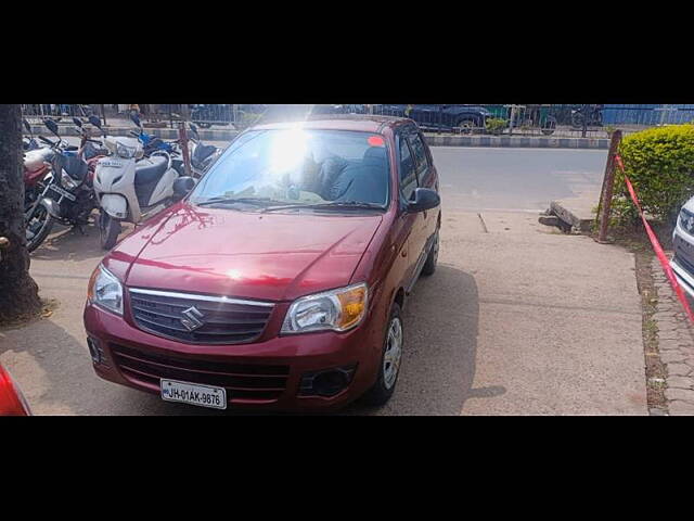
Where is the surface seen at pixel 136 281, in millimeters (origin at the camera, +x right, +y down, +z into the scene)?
(-1099, 110, 2699)

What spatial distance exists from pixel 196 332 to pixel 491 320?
265 cm

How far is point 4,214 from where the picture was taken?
3941 mm

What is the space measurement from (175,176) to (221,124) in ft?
45.7

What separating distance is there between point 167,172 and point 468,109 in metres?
15.2

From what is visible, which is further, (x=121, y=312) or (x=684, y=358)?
(x=684, y=358)

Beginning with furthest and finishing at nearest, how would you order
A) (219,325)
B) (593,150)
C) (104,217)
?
(593,150) > (104,217) > (219,325)

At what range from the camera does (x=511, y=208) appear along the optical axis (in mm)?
9008

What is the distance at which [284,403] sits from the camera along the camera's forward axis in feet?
8.43

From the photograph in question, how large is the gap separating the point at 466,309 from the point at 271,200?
2.02 meters

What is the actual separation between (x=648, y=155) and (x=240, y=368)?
19.0 feet

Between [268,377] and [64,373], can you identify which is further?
[64,373]

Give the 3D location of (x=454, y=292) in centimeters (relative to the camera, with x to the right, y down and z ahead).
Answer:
(103, 31, 495)

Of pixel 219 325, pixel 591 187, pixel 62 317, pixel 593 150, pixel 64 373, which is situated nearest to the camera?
pixel 219 325

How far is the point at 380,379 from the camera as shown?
2.95 m

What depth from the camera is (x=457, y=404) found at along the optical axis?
3152 millimetres

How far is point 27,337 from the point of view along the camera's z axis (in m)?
3.94

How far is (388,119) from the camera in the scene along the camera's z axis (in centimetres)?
461

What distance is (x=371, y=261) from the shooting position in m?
2.82

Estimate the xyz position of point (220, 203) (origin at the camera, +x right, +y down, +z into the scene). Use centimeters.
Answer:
(-88, -40, 362)

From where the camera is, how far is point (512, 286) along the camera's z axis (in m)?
5.10

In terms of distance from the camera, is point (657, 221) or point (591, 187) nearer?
point (657, 221)

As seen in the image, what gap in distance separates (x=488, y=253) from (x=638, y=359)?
2629 millimetres
